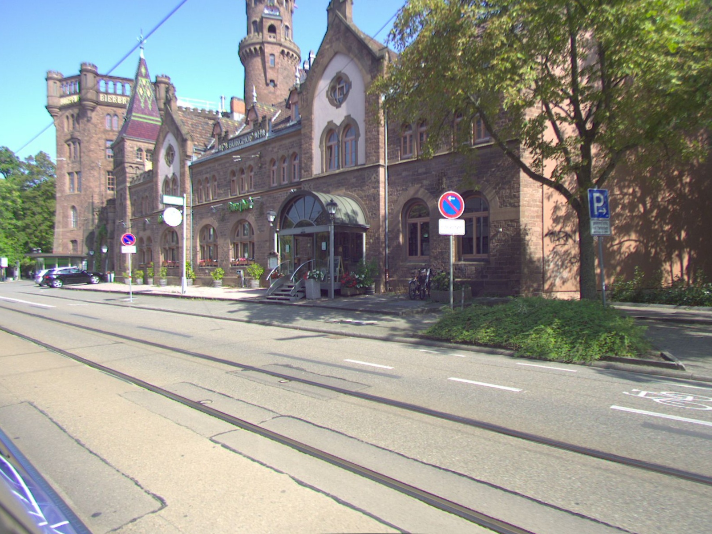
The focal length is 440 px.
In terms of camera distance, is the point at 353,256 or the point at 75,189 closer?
the point at 353,256

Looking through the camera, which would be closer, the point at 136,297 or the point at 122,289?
the point at 136,297

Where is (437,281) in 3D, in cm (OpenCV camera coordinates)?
(270, 44, 1455)

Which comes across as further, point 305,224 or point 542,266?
point 305,224

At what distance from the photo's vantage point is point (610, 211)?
889 centimetres

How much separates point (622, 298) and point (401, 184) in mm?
9063

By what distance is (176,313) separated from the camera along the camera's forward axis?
677 inches

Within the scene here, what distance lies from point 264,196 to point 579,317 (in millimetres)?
19477

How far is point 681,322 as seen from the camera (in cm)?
1088

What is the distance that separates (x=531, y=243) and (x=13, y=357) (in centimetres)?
1383

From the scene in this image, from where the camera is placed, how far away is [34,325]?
43.9ft

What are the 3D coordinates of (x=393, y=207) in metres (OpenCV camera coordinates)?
(1.56, -2.41, 18.23)

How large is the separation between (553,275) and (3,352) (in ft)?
48.9

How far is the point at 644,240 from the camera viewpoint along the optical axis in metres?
16.5

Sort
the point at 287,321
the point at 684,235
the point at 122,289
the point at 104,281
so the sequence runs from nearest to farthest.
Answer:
the point at 287,321
the point at 684,235
the point at 122,289
the point at 104,281

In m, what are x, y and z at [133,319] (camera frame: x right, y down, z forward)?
(-7.45, 1.71, 15.27)

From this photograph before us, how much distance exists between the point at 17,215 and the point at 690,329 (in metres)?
87.8

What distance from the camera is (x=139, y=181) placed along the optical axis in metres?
36.1

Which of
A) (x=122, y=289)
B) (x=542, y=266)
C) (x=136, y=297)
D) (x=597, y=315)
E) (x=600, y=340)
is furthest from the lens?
(x=122, y=289)

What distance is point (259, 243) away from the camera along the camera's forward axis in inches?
977

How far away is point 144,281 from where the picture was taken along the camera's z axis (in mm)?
35448

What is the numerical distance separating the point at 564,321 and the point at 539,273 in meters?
7.40

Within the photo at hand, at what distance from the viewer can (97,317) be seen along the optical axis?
15.6 metres
